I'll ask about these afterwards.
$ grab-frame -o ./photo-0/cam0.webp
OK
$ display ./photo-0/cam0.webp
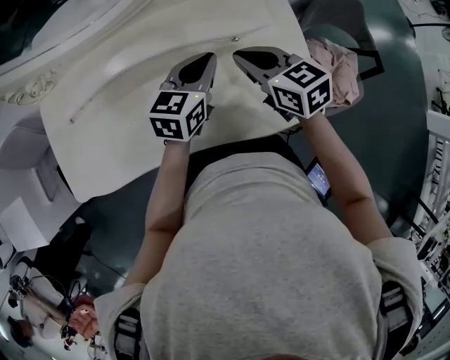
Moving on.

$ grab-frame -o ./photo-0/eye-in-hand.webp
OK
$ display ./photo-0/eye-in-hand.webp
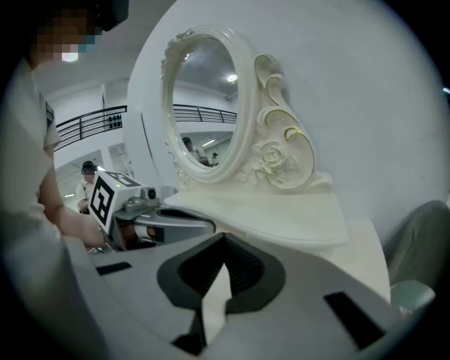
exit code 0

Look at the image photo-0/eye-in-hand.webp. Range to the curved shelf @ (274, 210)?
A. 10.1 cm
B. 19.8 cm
B
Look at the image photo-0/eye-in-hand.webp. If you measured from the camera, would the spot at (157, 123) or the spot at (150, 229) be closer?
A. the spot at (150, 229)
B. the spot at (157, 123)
A
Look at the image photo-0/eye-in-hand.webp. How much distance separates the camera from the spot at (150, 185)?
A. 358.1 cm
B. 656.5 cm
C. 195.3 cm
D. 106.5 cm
D
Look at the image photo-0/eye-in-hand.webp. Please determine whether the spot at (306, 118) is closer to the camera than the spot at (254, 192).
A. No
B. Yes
B
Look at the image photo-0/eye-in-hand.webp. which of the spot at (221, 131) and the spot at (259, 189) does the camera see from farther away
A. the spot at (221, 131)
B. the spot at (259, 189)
A
